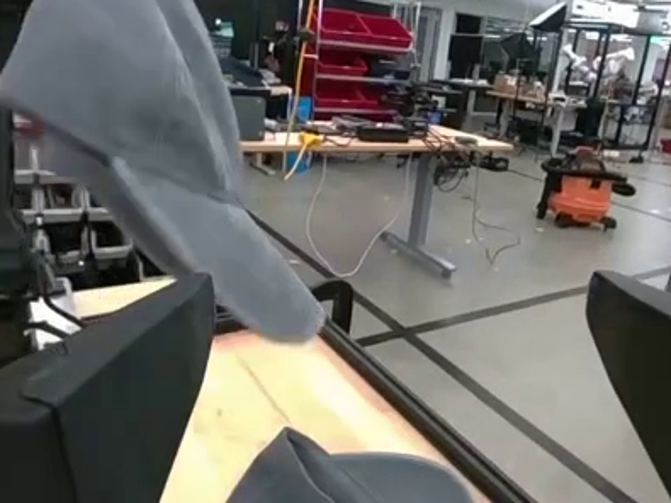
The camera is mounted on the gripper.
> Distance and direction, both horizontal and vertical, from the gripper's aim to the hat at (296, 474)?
left by 2.0 inches, then down by 11.8 inches
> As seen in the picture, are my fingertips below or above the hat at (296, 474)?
above
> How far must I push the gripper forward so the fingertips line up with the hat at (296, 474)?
about 9.2 inches
